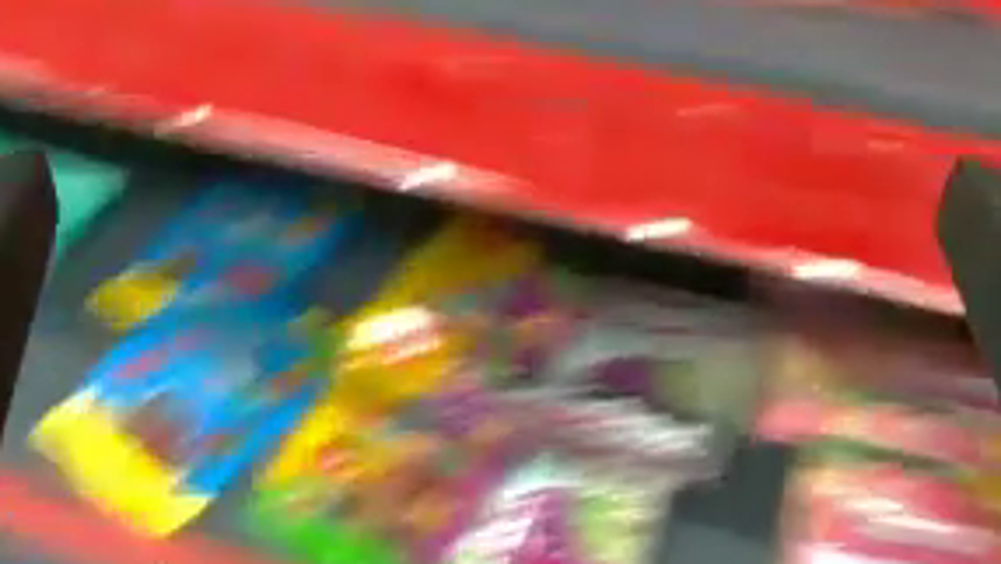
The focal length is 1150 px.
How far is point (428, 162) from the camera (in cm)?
28.7
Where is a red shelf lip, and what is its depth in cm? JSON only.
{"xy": [775, 183], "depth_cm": 26.0}
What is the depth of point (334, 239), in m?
0.721
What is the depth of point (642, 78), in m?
0.263
